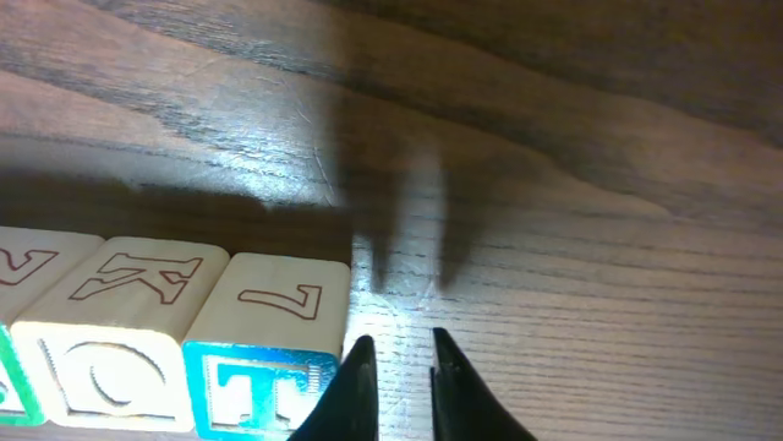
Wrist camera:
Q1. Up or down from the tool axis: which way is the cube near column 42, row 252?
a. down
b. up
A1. b.

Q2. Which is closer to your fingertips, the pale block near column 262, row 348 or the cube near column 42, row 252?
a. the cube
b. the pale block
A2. b.

